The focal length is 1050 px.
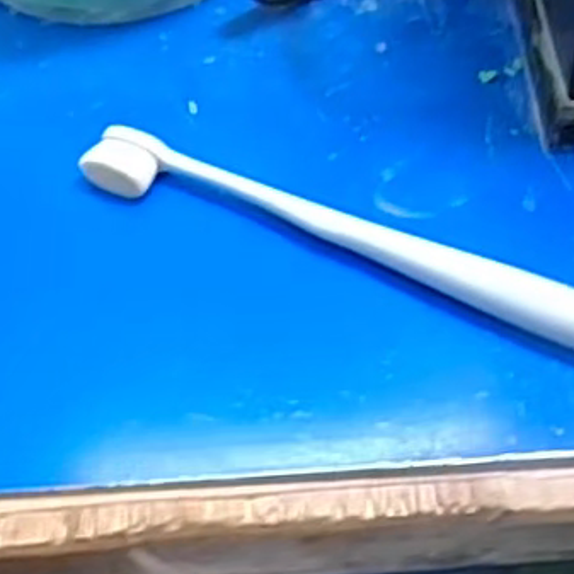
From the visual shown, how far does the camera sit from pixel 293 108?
1.158 ft

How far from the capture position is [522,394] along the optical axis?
0.277 meters

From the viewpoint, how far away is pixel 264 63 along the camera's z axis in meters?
0.367

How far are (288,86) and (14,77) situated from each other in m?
0.098

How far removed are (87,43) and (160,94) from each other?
0.139ft

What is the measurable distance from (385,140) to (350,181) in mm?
22

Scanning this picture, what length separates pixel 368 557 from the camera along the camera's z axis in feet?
0.968

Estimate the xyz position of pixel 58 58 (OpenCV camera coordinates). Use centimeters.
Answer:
(-8.2, -8.3, 37.8)

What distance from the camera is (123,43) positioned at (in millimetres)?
380

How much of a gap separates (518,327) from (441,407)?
3.2cm

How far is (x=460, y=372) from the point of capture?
282 mm

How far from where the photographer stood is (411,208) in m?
0.320

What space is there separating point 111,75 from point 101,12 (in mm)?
29

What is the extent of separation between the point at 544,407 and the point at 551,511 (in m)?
0.027

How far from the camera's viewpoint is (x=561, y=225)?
312mm

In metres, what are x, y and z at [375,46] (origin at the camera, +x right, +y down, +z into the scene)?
(0.031, -0.085, 0.368)

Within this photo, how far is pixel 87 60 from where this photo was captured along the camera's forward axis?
1.233 feet

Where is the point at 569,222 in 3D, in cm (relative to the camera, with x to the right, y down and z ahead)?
(8.5, -2.0, 31.3)
